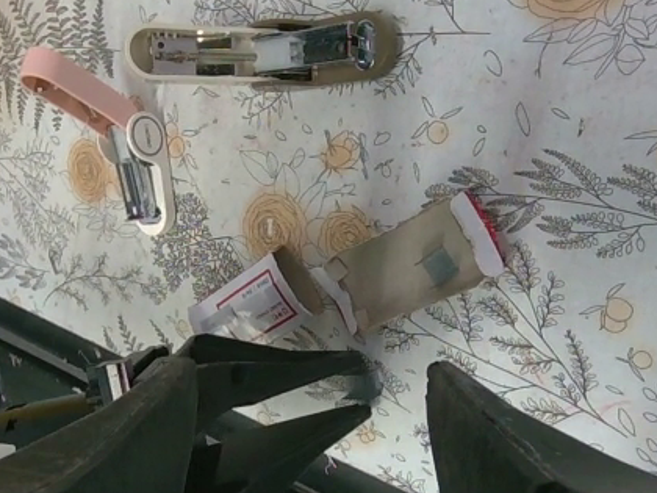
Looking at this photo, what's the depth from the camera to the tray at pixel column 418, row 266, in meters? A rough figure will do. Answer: 0.27m
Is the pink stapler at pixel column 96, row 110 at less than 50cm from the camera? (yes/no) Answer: yes
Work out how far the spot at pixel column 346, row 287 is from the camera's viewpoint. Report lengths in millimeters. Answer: 286mm
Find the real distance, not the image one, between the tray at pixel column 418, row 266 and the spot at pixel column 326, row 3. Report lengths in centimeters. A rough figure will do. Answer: 12cm
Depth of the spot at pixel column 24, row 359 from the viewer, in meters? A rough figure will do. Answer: 0.46m
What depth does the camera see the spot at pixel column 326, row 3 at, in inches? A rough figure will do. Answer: 11in
